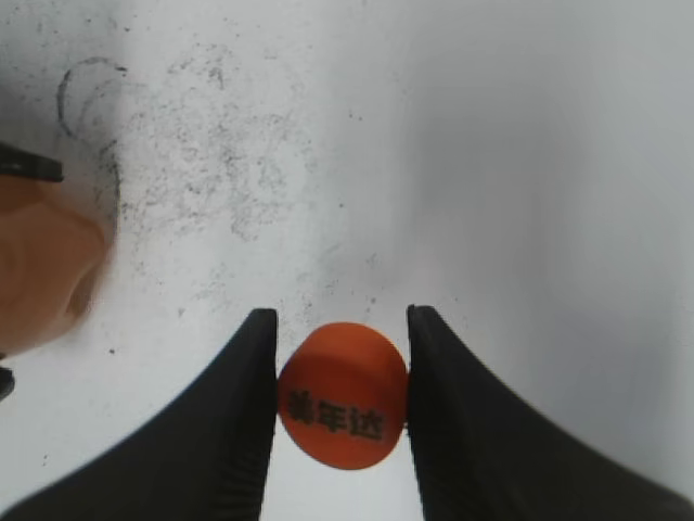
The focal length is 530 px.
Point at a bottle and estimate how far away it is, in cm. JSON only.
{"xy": [51, 246], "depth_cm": 16.3}
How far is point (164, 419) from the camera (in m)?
0.078
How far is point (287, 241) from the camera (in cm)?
17.6
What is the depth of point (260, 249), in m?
0.177
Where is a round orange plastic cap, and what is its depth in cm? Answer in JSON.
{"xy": [343, 382], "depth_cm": 10.4}
